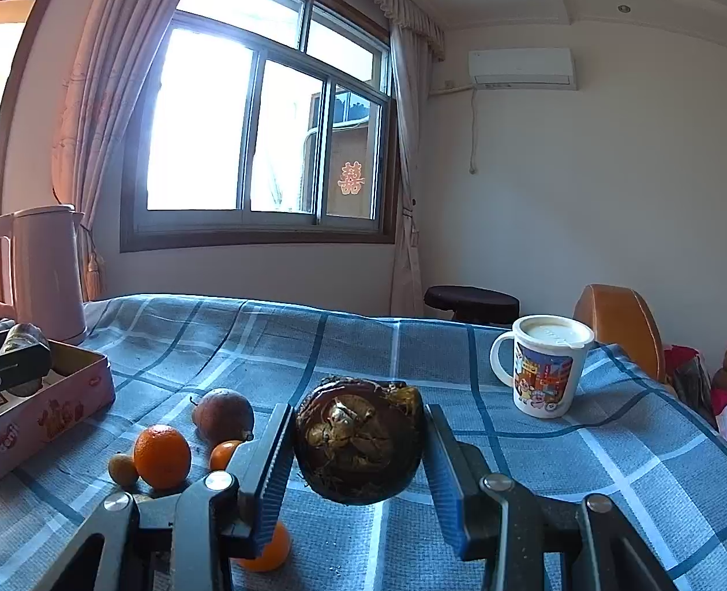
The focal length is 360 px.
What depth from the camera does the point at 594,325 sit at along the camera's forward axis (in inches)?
42.21

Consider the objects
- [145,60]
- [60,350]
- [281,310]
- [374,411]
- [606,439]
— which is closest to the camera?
[374,411]

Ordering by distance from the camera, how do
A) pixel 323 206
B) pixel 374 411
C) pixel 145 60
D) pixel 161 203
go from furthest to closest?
pixel 323 206
pixel 161 203
pixel 145 60
pixel 374 411

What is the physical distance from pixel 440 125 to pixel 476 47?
0.771m

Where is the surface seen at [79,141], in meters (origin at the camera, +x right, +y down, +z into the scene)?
(-0.896, -0.516, 0.783)

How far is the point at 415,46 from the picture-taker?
210.9cm

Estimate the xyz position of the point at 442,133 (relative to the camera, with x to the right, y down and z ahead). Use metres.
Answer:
(0.608, -1.258, 2.494)

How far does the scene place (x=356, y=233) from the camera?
218.0 cm

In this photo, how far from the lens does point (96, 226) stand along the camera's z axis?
0.961 meters

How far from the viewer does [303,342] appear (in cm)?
46.7

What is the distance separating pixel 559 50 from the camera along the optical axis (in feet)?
5.688

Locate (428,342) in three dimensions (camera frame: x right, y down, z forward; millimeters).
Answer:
(86, 61, 462)

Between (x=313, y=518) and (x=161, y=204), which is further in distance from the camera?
(x=161, y=204)

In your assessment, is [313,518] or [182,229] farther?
[182,229]

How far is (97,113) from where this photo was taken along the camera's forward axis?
0.803 m

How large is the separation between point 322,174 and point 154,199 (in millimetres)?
980

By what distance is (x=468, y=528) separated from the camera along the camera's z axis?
2.43 inches

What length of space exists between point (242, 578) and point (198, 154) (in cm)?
159.0

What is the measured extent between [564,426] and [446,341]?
7.66 inches

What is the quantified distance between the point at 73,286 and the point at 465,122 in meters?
2.637

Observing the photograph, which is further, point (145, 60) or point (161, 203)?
point (161, 203)

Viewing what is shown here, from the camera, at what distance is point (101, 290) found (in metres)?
0.947

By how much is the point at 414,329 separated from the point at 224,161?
1397 millimetres
